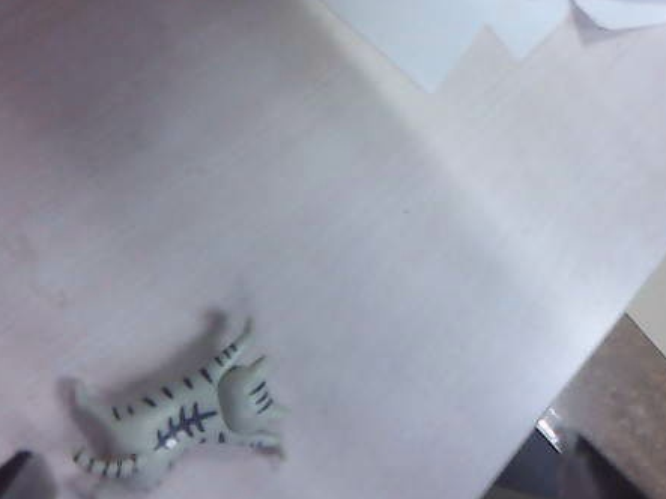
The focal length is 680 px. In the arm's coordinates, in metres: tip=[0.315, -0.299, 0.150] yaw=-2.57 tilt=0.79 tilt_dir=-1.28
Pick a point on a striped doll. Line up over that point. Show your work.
Striped doll: pixel (179, 415)
Where the gripper would land: (228, 411)
Error right in the image ≈ -0.013 m
Error up in the image ≈ -0.001 m
Image right, in the arm's axes = (cos(yaw), sin(yaw)) = (cos(-2.57), sin(-2.57)) = (-0.841, -0.541)
Image up, in the arm's axes = (-sin(yaw), cos(yaw)) = (0.541, -0.841)
Move = error right * image right + error up * image up = -0.013 * (-0.841, -0.541) + (-0.001) * (0.541, -0.841) = (0.010, 0.008) m
Goal = tip + move = (0.315, -0.299) + (0.010, 0.008) = (0.325, -0.291) m
Distance to move = sqrt(0.010^2 + 0.008^2) = 0.013 m
Already lined up (within 0.02 m)? 0.013 < 0.02, so yes
